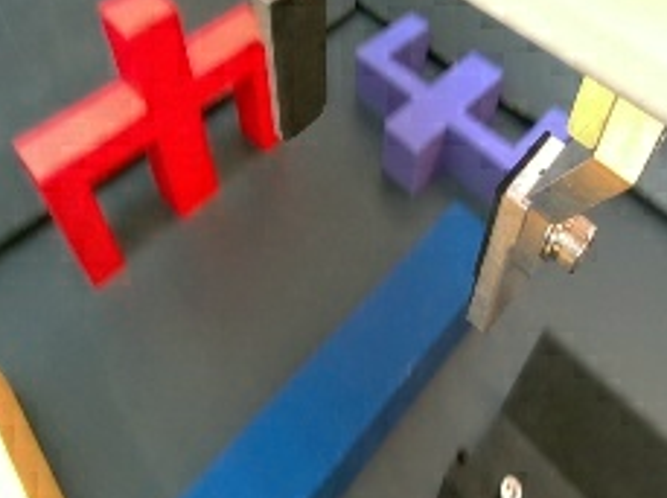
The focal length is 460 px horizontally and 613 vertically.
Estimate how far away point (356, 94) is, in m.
0.372
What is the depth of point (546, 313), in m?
0.275
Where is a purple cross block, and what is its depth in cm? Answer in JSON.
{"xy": [441, 126], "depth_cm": 30.9}
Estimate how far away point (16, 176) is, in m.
0.290
